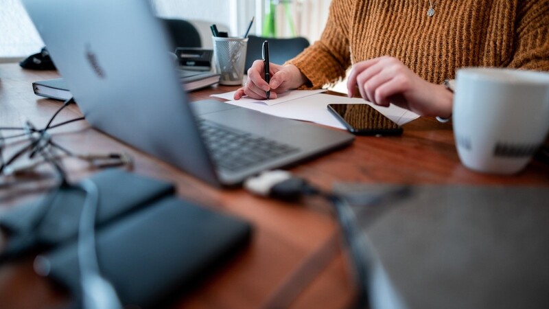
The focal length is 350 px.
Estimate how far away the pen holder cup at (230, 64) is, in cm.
101.5
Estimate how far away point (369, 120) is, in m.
0.622
